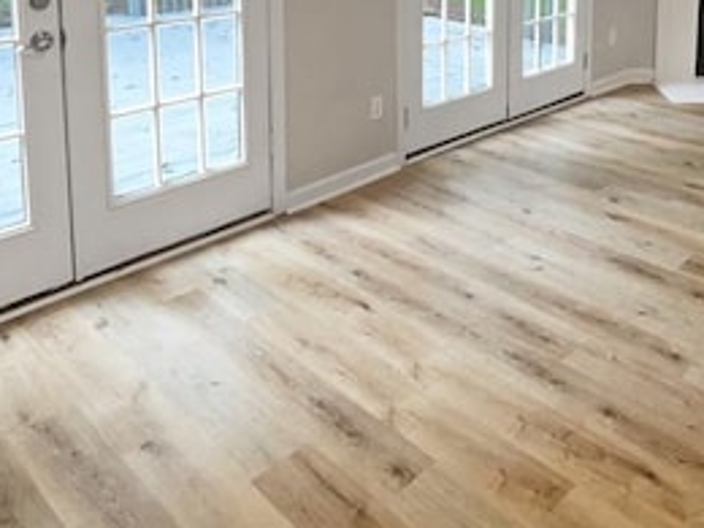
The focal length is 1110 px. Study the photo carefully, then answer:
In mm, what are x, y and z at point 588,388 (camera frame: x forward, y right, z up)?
(3385, 736, -386)

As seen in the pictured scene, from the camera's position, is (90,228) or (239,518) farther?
(90,228)

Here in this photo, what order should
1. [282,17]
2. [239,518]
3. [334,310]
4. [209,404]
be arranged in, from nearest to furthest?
1. [239,518]
2. [209,404]
3. [334,310]
4. [282,17]

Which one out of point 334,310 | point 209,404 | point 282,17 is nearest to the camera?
point 209,404

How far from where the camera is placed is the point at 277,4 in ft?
16.1

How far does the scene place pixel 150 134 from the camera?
14.8ft

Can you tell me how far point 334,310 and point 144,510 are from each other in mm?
1385

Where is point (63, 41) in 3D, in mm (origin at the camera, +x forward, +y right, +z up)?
(4051, -992, 769)

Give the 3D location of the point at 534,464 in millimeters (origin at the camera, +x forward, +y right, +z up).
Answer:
(2956, 495, -542)

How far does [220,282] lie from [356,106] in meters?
1.55

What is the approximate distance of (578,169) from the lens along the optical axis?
5.81 meters

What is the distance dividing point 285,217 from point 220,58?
778 mm

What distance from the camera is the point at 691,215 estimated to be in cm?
504

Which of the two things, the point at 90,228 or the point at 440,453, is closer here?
the point at 440,453

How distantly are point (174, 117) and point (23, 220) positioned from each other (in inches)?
31.9

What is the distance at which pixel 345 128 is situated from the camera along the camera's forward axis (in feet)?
17.9

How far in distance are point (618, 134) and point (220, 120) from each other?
2735 millimetres

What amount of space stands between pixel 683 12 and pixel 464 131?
8.18ft

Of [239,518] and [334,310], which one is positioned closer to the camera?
[239,518]

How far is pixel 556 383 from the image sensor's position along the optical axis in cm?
343

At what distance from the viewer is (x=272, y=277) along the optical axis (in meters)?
4.36

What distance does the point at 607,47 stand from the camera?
7705 mm

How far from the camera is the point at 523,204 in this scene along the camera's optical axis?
523 cm
